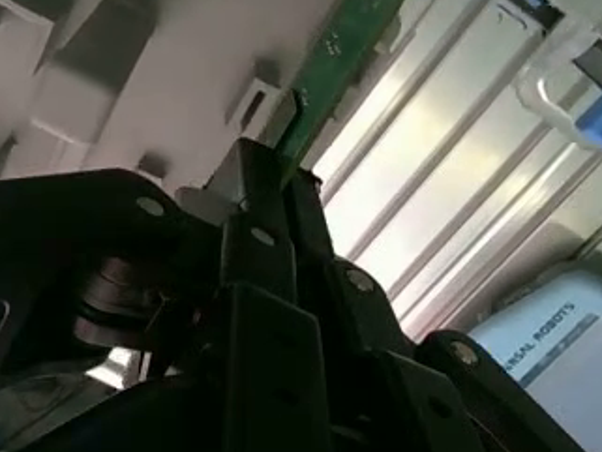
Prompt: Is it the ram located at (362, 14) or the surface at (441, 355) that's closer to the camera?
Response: the surface at (441, 355)

